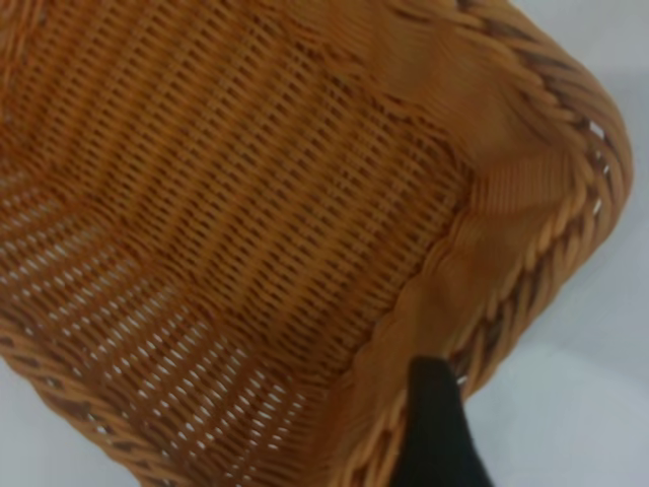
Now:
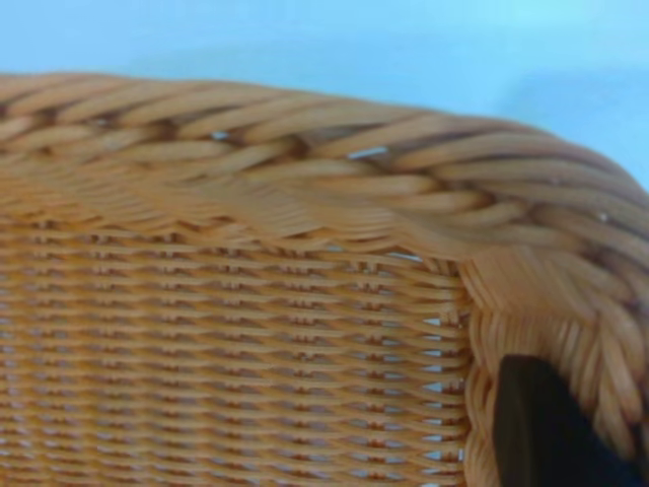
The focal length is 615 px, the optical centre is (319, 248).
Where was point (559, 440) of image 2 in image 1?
on the gripper
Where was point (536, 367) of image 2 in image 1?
on the gripper
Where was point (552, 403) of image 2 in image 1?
on the gripper
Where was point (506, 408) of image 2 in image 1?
on the gripper
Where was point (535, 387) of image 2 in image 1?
on the gripper
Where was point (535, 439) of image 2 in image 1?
on the gripper
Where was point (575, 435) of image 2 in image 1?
on the gripper
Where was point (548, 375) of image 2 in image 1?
on the gripper
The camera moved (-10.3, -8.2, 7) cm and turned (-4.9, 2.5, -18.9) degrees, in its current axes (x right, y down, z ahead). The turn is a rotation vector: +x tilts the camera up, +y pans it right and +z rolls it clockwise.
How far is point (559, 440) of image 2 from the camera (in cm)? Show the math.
Same point in image 1: it moves with the camera, so can't triangulate
Estimated depth ≈ 9.3 cm
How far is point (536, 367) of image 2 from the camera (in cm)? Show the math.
Same point in image 1: it moves with the camera, so can't triangulate
Estimated depth ≈ 11.7 cm
